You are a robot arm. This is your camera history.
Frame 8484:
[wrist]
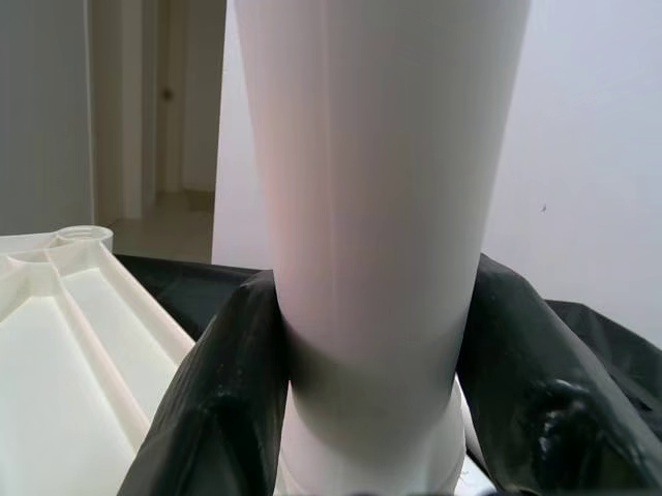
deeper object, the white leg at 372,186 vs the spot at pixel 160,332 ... the spot at pixel 160,332
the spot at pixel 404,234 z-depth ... 2 inches
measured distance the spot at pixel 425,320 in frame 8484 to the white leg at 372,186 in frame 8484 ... 1 inch
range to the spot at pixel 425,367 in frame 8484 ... 3 inches
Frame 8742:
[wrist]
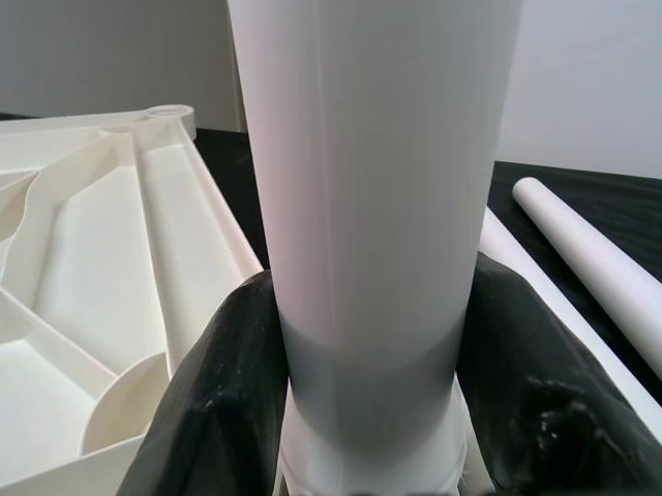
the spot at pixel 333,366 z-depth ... 3 inches
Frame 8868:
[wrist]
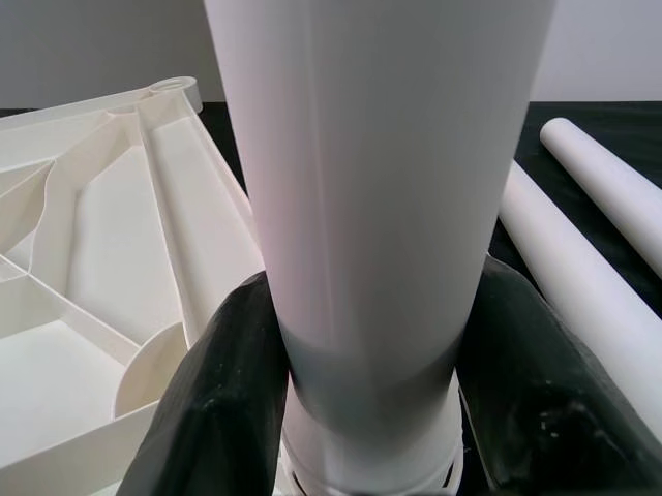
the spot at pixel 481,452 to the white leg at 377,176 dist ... 2 inches
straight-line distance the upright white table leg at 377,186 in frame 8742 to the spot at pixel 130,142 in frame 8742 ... 17 inches
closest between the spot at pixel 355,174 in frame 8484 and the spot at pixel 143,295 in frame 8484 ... the spot at pixel 355,174 in frame 8484
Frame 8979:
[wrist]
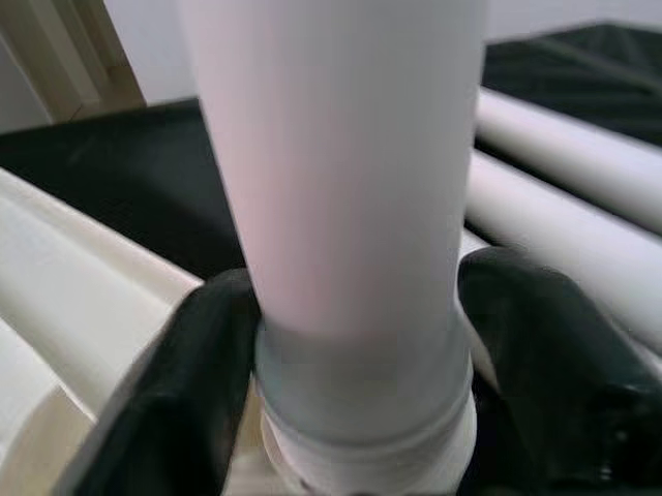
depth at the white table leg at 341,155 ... 2 inches
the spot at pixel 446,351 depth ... 3 inches
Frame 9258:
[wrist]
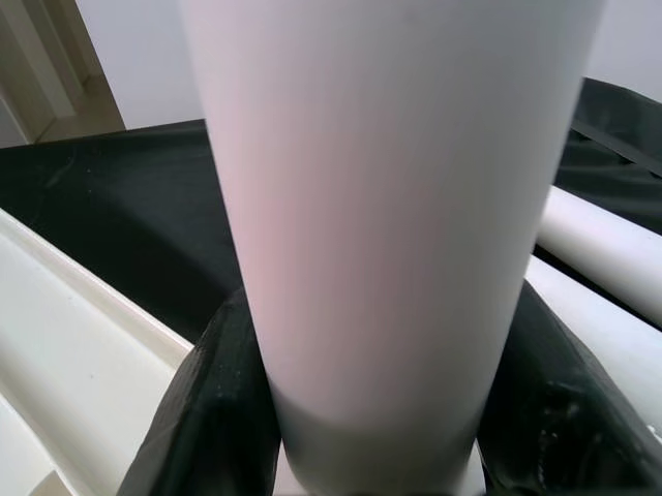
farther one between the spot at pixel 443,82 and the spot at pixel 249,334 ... the spot at pixel 249,334
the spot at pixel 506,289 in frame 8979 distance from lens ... 3 inches
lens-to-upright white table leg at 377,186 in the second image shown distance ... 2 inches
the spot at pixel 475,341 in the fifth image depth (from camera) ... 2 inches
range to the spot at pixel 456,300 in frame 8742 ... 3 inches
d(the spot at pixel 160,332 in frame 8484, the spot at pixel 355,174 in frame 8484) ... 14 inches
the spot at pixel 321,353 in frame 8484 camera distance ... 3 inches
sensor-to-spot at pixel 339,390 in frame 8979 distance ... 3 inches
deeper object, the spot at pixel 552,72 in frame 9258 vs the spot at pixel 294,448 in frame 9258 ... the spot at pixel 294,448 in frame 9258
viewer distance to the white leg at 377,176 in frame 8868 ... 2 inches
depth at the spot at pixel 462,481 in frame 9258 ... 3 inches
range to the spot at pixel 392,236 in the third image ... 2 inches
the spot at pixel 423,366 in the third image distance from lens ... 3 inches
